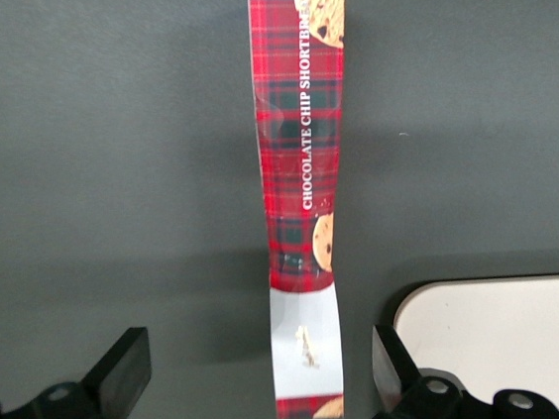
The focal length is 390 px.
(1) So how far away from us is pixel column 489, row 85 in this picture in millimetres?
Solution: Around 258 mm
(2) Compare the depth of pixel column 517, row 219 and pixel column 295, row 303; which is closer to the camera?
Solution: Pixel column 295, row 303
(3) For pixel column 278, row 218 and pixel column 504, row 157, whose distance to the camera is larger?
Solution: Pixel column 504, row 157
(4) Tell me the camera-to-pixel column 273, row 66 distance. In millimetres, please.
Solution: Around 162 mm
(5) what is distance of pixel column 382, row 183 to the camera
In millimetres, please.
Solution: Around 274 mm
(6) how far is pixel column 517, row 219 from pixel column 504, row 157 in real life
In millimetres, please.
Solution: Around 52 mm
